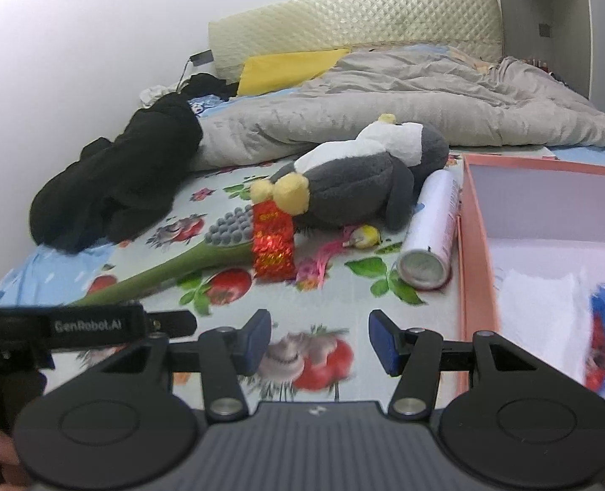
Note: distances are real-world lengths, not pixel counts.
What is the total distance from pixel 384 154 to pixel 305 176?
128 mm

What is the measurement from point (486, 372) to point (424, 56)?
45.08 inches

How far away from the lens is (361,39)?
1529mm

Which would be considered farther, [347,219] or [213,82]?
[213,82]

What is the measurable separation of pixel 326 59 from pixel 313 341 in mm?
1674

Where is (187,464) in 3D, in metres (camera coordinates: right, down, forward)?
(-0.020, 0.036, 0.040)

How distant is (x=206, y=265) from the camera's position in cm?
42.8

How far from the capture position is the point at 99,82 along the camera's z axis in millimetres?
1279

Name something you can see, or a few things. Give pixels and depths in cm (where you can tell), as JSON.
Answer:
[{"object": "white spray can", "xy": [432, 234], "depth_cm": 32.1}, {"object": "white cloth", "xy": [537, 297], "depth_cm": 25.7}, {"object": "open salmon-pink cardboard box", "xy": [474, 251]}]

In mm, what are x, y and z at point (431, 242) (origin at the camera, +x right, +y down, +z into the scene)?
(136, -2, 310)

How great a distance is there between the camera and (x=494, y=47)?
134.4 centimetres

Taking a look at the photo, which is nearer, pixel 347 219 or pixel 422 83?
pixel 347 219

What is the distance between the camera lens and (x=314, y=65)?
4.997 ft

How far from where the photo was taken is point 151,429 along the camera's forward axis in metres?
0.046

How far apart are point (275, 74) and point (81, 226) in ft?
4.514

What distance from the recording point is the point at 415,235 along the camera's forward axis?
32.8cm

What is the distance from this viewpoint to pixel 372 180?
371 mm

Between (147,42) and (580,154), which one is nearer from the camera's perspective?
(580,154)
